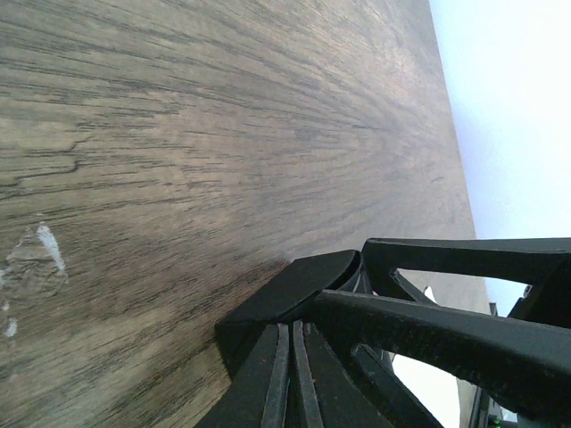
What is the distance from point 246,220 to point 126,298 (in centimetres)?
5.3

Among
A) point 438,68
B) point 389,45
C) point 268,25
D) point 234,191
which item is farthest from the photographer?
point 438,68

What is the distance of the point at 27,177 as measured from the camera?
0.249ft

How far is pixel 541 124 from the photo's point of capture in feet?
1.783

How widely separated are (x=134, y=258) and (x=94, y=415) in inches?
1.47

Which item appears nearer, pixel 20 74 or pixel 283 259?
pixel 20 74

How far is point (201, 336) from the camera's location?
106 mm

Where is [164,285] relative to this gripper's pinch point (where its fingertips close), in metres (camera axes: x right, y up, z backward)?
(-0.036, 0.015, -0.004)

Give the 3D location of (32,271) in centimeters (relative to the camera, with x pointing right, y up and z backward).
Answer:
(-5.5, -1.2, -7.4)

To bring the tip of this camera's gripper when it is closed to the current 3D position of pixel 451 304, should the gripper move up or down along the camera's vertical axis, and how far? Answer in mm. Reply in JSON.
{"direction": "down", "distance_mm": 58}

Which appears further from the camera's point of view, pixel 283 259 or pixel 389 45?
pixel 389 45

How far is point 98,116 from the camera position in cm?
9.1

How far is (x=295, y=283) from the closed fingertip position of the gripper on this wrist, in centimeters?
2.7

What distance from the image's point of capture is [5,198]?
0.237ft

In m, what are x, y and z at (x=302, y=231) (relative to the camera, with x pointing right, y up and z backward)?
(0.006, -0.007, -0.161)

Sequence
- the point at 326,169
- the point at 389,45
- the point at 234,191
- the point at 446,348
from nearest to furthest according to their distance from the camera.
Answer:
the point at 446,348
the point at 234,191
the point at 326,169
the point at 389,45

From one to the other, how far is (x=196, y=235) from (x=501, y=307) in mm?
669

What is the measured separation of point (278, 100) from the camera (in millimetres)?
163

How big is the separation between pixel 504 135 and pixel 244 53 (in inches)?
22.44

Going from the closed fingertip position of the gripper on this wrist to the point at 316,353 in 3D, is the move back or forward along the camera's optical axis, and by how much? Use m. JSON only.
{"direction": "back", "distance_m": 0.023}

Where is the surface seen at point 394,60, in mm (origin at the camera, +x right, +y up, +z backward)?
(103, 153, -339)

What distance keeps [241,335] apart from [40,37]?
93 mm

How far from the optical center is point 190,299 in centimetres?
10.6

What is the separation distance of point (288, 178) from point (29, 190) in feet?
0.331

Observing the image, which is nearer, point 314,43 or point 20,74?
point 20,74

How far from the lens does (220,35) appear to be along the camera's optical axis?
13.6 cm

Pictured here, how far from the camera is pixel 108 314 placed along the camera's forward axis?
85 millimetres
